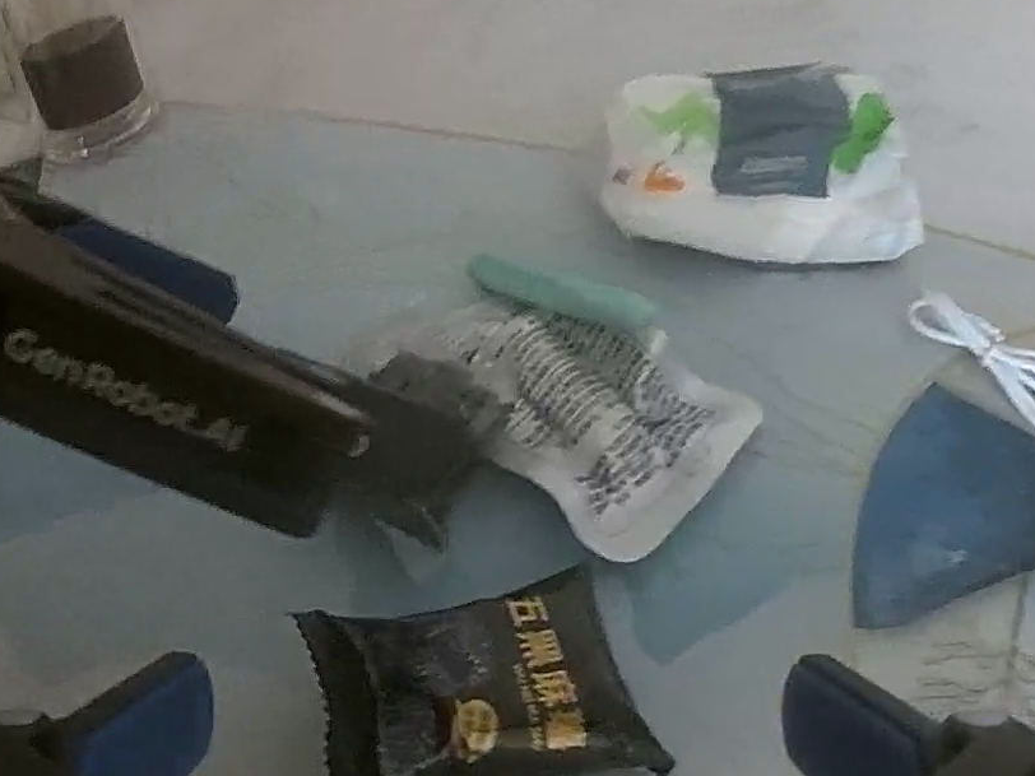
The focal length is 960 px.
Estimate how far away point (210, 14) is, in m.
0.494
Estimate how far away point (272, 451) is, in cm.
13.5
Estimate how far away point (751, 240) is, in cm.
30.2
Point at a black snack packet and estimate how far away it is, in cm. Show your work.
Location: (497, 691)
Endpoints: (326, 736), (612, 660)
Apparent span = sqrt((612 - 326)^2 + (736 - 660)^2) = 296 px
Actual span ≈ 6.2 cm
Depth = focal length * actual span / apparent span = 960 * 6.2 / 296 = 20.1 cm
